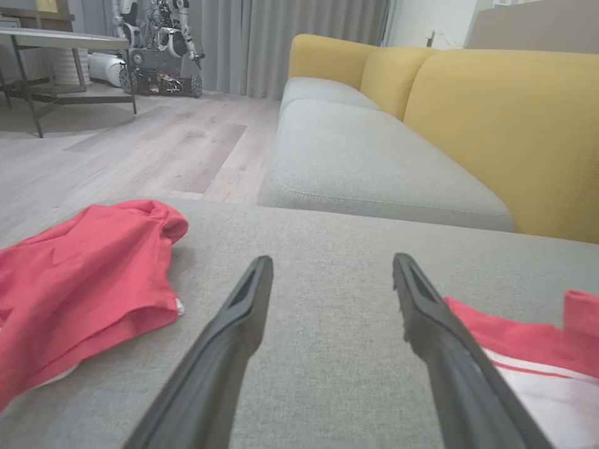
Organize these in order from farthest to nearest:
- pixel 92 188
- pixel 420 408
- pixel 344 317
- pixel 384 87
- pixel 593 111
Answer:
pixel 384 87 > pixel 92 188 > pixel 593 111 > pixel 344 317 > pixel 420 408

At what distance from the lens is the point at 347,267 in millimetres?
312

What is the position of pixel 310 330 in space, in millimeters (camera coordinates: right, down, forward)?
(9, 84, 238)

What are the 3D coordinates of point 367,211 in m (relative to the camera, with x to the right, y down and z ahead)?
(0.134, -0.026, 0.590)

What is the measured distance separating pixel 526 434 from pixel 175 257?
12.06 inches

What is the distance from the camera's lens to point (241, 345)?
7.4 cm

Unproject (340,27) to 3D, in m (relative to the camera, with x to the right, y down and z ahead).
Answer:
(0.440, -2.069, 3.222)

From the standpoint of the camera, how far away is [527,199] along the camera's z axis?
646mm

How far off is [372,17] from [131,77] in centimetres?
240.2

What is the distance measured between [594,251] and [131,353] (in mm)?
611

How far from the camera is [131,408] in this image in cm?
18.2

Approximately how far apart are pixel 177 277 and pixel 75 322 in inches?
3.53

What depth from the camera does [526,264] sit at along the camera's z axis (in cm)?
34.9

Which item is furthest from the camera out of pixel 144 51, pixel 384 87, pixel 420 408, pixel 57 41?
pixel 144 51

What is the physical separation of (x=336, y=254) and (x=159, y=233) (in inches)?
6.78

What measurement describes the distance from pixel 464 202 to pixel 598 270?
11.17 inches

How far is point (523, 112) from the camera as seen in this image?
0.69 metres

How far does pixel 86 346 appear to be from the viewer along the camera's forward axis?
0.20 metres

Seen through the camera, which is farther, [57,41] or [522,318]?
[57,41]

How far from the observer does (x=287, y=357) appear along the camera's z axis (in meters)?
0.22

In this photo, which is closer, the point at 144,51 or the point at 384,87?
the point at 384,87

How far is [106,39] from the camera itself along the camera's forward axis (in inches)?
69.89

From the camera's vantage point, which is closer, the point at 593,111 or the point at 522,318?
the point at 522,318
